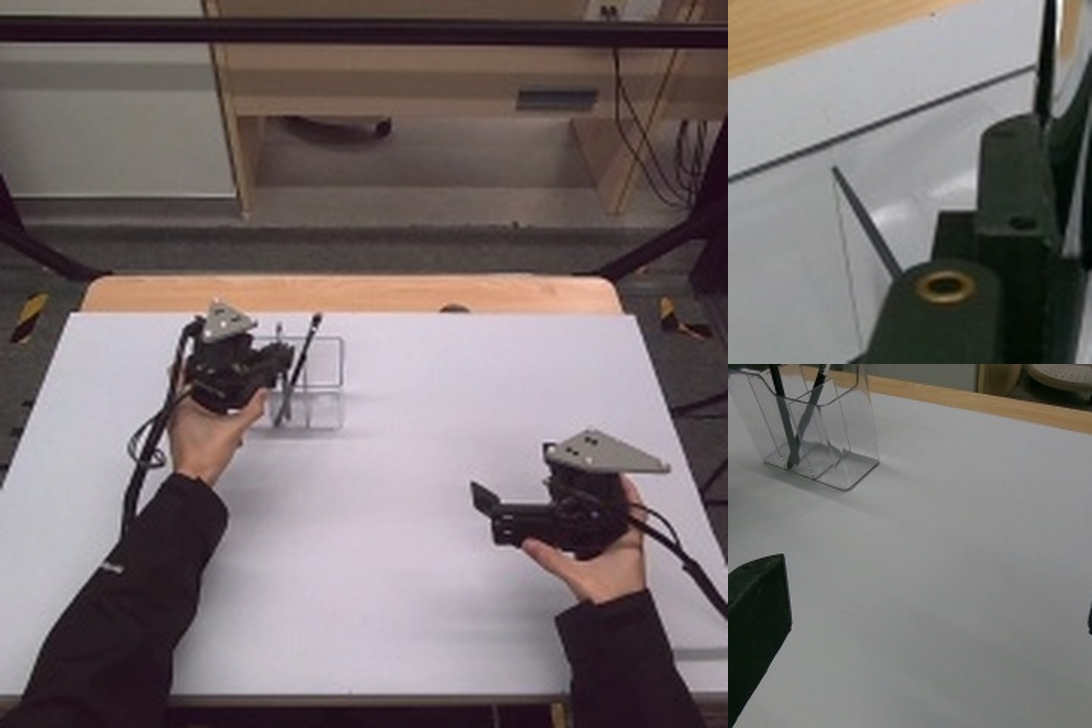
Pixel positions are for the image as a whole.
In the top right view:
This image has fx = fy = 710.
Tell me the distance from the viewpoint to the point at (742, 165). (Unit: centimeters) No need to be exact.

Around 26 cm

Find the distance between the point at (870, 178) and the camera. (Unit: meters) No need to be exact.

Around 0.14 m

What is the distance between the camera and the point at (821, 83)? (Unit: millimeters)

Around 280 mm

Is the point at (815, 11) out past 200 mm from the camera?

Yes

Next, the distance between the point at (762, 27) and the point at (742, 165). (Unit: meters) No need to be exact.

Around 0.10 m

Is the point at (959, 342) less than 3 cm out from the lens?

No

